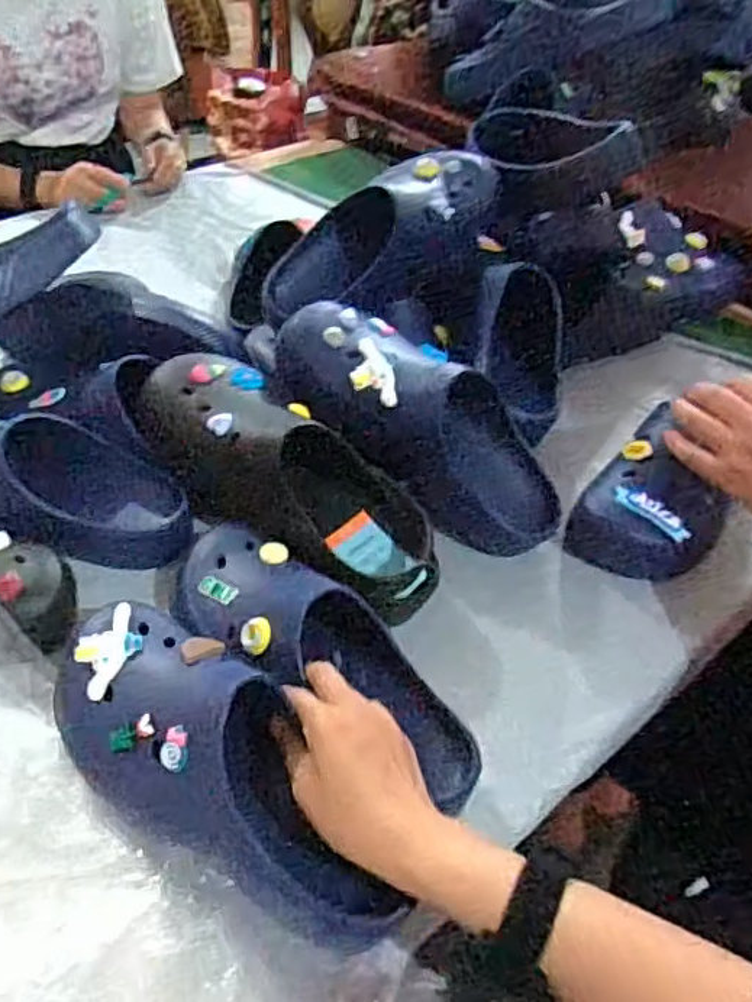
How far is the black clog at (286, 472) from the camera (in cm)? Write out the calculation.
Endpoints: (147, 376), (427, 600)
True size ≈ 27.8 cm
Size in pixels = √((427 - 147)² + (600 - 376)²) = 359 px
Focal length ≈ 810 px
Depth = focal length × true size / size in pixels = 810 × 27.8 / 359 = 62.7 cm
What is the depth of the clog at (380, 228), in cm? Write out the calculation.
Endpoints: (262, 308), (498, 176)
True size ≈ 25.8 cm
Size in pixels = √((498 - 262)² + (308 - 176)²) = 270 px
Depth = focal length × true size / size in pixels = 810 × 25.8 / 270 = 77.4 cm
